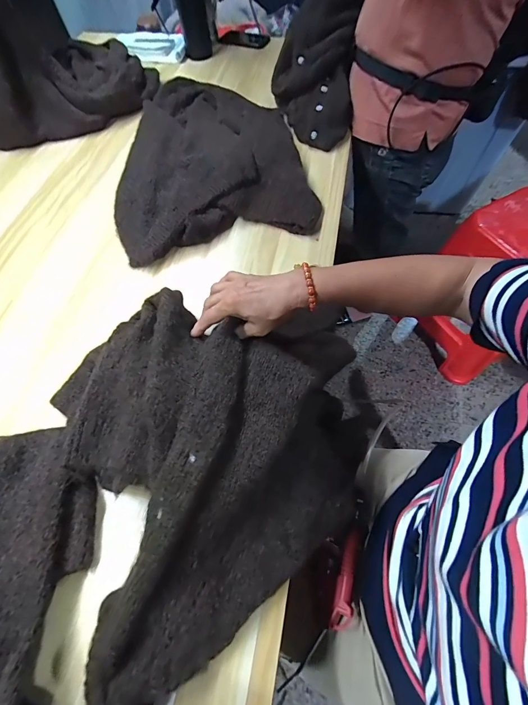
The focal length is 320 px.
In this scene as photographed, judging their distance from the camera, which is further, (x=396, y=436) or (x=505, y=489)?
(x=396, y=436)

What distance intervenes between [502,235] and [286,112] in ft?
2.23

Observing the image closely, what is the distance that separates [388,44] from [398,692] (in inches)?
41.06

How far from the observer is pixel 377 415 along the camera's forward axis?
1.15 meters

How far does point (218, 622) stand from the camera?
325 mm

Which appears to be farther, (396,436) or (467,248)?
(396,436)

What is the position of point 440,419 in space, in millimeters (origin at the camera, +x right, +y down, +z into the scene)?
(633, 238, 1135)

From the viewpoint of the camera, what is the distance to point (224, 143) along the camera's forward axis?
674 millimetres

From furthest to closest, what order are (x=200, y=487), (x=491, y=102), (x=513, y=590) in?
(x=491, y=102)
(x=200, y=487)
(x=513, y=590)

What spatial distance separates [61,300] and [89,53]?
0.76 meters

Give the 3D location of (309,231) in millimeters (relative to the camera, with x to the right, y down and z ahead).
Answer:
(86, -228, 599)

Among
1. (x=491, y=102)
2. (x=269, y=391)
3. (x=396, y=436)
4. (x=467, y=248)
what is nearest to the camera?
(x=269, y=391)

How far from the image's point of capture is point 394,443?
1112 millimetres

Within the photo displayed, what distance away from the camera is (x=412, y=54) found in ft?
1.87

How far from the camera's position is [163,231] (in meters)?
0.58

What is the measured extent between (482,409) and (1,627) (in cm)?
133.9

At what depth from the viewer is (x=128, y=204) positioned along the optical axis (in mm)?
635

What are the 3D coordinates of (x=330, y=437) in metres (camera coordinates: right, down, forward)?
(0.092, 0.117, 0.439)

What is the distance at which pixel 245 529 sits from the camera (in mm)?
348

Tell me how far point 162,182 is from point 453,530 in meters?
0.73

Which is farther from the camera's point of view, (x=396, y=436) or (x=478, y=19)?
(x=396, y=436)

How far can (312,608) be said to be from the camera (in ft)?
1.47
